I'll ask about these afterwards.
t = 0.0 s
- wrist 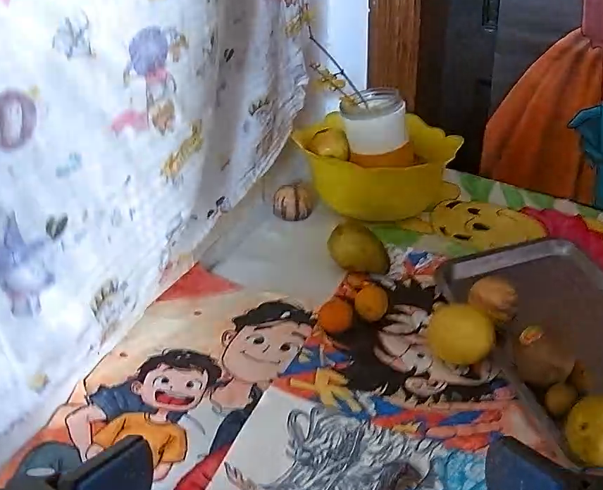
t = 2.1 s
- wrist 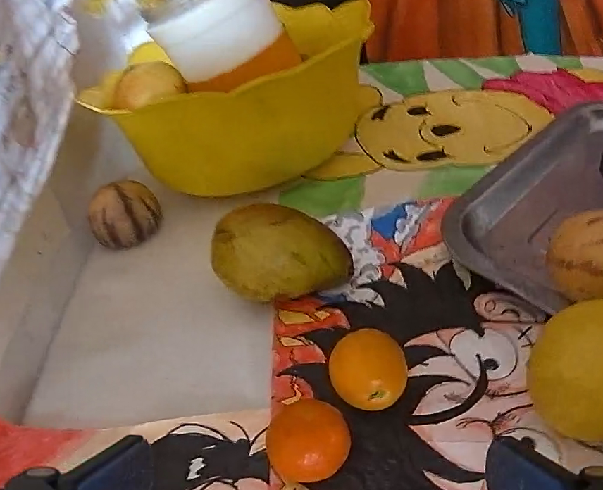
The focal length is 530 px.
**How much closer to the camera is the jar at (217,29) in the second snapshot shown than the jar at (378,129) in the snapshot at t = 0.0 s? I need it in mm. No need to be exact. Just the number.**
315

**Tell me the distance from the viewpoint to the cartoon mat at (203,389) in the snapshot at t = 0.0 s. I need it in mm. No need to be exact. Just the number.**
436

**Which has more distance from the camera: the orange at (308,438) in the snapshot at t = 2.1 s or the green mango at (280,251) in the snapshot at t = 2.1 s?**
green mango

